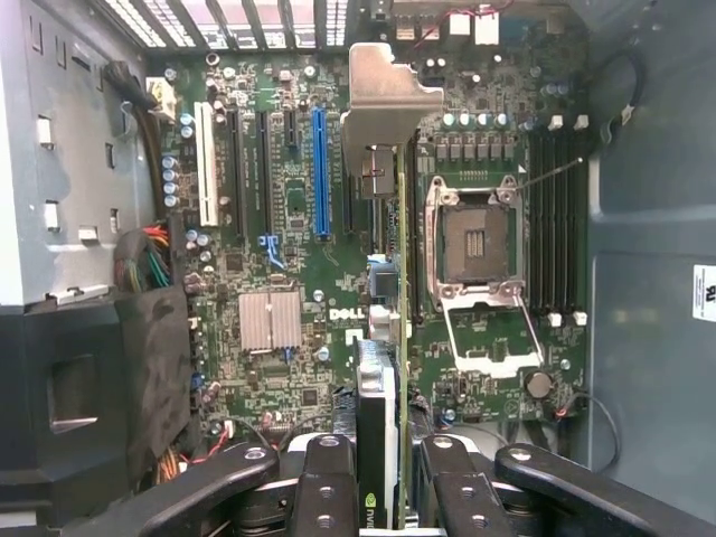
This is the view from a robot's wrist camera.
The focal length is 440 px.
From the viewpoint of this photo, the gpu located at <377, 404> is 12.1 cm away.
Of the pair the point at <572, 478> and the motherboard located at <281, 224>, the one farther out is the motherboard located at <281, 224>.
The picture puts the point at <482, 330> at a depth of 34.5 cm.
